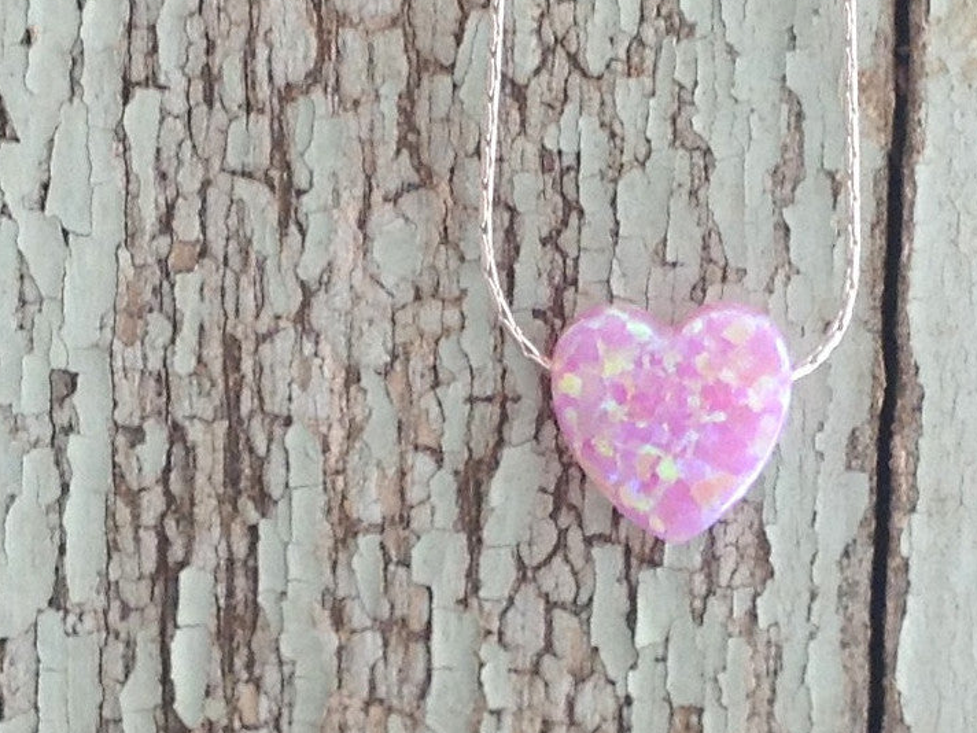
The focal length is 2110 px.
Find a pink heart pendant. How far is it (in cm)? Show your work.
Pixel: (673, 408)
Edge pixels: (552, 389), (780, 428)
Size in the image = √((780 - 552)² + (428 - 389)²) = 231 px
Real size ≈ 1.0 cm
Distance from the camera = focal length · real size / size in the image = 2110 · 1.0 / 231 = 9.1 cm
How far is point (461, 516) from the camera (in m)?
0.098
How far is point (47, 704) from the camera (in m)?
0.099
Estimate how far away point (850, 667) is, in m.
0.098
